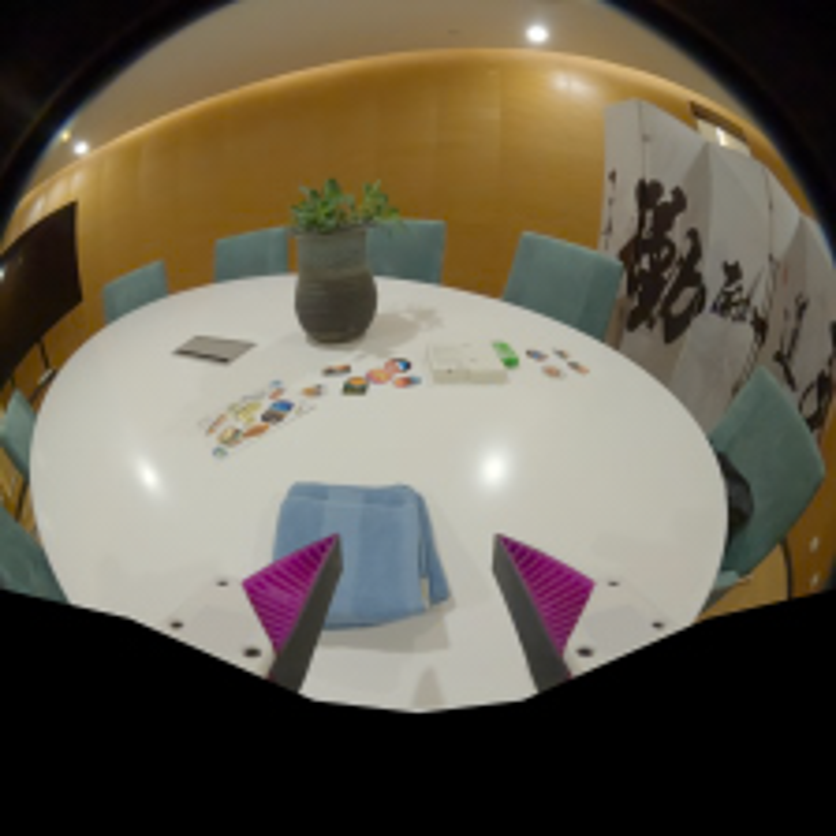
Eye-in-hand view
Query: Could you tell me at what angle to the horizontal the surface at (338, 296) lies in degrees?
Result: 80
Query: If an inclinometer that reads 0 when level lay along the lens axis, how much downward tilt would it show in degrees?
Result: 39
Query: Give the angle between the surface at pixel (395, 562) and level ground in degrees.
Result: 14
